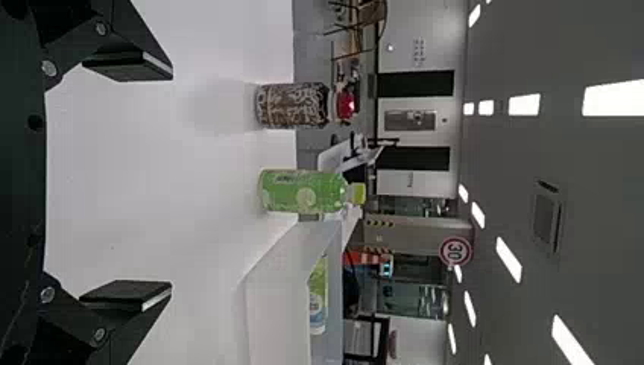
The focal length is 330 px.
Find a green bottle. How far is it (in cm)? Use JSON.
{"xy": [303, 192], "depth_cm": 46.0}
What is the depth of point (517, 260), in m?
4.699
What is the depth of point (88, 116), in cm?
21.3
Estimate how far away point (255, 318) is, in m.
0.434
